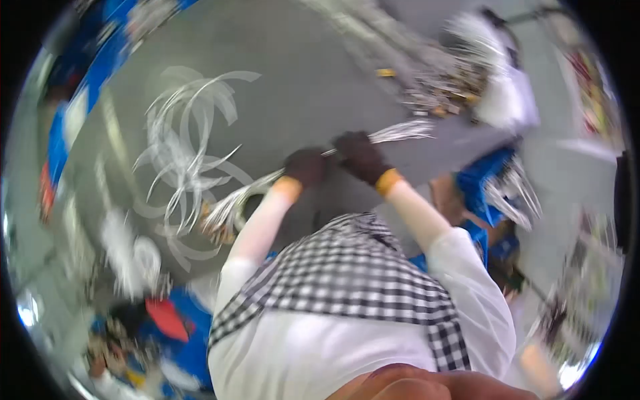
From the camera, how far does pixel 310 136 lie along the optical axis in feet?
1.836

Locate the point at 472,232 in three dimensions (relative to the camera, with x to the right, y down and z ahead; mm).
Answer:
(1153, 239, 1225)

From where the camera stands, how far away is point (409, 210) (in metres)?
0.391

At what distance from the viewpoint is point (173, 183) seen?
534 millimetres

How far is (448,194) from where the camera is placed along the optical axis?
1.395 metres

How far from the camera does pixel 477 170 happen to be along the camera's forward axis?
1068 mm

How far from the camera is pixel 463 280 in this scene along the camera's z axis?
8.65 inches

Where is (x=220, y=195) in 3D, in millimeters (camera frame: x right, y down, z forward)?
(-393, -18, 743)

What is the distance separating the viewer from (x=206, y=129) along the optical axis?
1.663ft

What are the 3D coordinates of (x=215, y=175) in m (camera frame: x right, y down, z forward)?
(-0.312, -0.075, 0.558)

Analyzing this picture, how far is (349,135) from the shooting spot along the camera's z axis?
52.8cm

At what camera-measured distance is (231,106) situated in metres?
0.500

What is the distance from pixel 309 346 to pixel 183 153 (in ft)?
1.976
